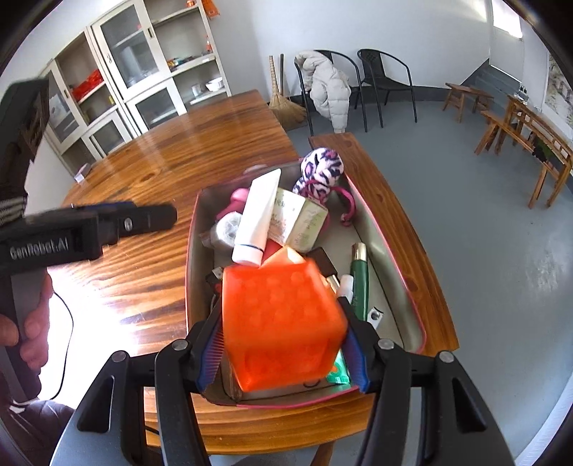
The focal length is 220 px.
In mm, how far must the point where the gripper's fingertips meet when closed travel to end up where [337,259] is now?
123

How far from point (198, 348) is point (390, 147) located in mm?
1826

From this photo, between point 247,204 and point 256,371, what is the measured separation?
167mm

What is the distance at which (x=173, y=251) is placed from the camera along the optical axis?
0.291 meters

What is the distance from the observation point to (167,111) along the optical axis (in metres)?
1.368

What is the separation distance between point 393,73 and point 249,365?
2.555 m

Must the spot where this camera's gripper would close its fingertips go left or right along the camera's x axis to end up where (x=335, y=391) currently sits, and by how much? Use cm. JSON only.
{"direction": "right", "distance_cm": 3.7}

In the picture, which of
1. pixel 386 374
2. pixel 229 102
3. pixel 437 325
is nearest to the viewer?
pixel 386 374

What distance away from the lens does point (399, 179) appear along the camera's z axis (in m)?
1.261

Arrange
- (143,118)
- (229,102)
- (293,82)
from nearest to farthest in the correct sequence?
(229,102)
(143,118)
(293,82)

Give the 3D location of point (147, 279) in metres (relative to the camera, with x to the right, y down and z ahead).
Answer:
(-0.193, 0.050, 0.272)

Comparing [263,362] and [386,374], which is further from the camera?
[263,362]

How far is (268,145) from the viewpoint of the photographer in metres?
0.399

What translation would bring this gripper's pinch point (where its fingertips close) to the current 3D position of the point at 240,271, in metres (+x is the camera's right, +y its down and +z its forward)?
(-0.025, -0.021, -0.006)

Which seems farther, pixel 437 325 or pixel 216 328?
pixel 437 325

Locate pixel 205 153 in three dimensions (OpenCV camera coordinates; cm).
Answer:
(-16.7, -19.9, 43.2)

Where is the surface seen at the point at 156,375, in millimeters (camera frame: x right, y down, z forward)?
(-46, 48, 61)

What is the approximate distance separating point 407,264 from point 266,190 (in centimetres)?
47.4

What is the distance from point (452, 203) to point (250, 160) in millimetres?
1339

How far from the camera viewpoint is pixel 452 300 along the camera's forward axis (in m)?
0.797

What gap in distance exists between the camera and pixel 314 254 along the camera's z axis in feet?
0.718

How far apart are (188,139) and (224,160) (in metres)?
0.213

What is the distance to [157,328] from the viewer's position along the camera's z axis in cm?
22.8

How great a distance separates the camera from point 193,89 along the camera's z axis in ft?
4.592

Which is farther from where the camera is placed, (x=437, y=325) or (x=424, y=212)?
(x=424, y=212)

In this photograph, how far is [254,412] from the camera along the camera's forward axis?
16.1 cm

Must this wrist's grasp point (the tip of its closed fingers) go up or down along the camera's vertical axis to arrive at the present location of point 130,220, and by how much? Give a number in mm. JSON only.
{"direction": "up", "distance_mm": 52}
